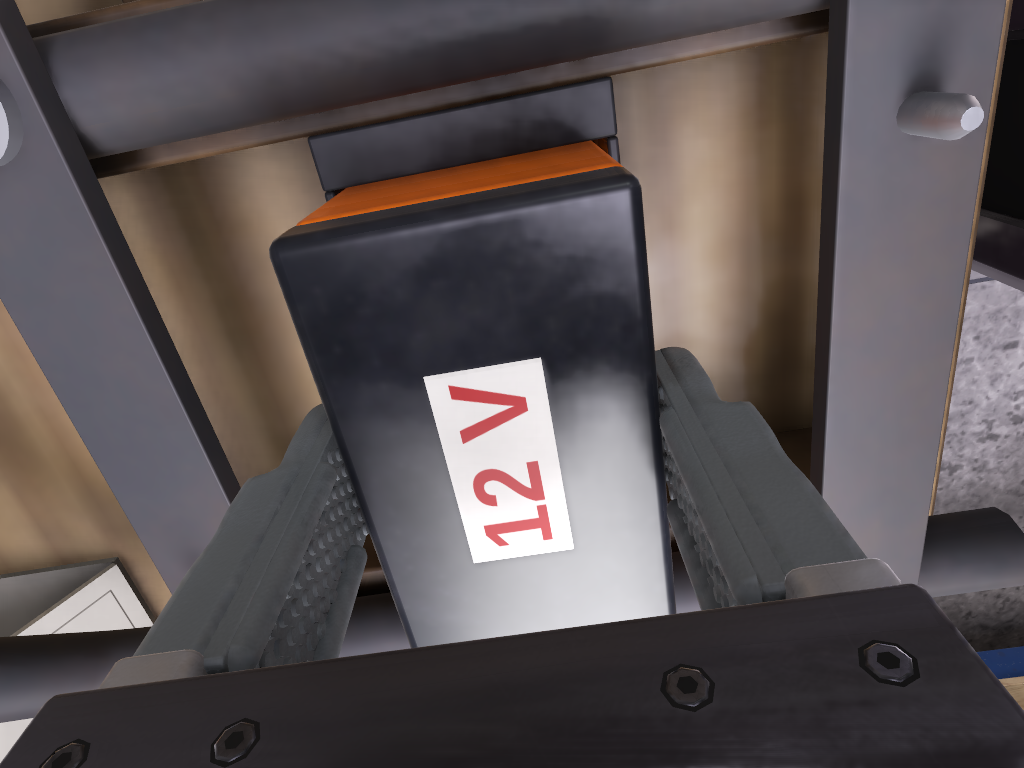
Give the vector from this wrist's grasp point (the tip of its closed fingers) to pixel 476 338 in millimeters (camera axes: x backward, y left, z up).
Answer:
(32, 5, 19)

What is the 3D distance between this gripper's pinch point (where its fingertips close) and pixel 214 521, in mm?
88

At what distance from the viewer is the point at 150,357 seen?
0.492 ft

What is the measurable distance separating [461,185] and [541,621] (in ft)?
0.35

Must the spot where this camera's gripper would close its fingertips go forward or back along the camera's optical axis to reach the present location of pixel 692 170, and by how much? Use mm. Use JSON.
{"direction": "forward", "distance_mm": 56}

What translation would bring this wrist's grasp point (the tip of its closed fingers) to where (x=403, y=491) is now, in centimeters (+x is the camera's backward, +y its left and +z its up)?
(1.5, 2.2, -1.4)

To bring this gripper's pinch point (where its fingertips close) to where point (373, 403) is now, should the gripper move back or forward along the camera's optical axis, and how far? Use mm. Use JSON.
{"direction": "back", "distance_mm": 25}

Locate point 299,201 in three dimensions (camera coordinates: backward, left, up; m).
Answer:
(-0.212, 0.073, 0.063)

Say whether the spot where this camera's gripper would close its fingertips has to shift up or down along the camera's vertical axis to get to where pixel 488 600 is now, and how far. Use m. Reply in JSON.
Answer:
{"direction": "down", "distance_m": 0.043}

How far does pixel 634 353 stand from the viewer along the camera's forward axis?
4.85 inches

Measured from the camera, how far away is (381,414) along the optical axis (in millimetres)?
129

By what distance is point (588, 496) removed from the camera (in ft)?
0.46

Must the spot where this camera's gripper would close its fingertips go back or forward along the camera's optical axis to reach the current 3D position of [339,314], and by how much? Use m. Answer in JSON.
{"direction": "back", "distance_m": 0.034}

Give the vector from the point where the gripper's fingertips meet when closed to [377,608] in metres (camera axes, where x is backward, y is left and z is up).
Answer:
(-0.061, 0.045, -0.067)

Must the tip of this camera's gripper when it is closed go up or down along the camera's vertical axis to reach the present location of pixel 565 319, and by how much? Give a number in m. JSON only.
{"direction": "up", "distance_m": 0.023}

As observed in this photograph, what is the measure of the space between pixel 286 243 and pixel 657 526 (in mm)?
99

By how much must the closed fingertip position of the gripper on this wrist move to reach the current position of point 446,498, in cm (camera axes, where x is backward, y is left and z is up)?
(1.4, 1.3, -1.6)

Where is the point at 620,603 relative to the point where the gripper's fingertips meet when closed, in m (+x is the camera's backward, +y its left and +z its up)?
(0.000, -0.029, -0.044)

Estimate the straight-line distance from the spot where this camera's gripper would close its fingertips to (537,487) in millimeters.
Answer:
22

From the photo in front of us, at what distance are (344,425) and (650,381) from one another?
64 mm
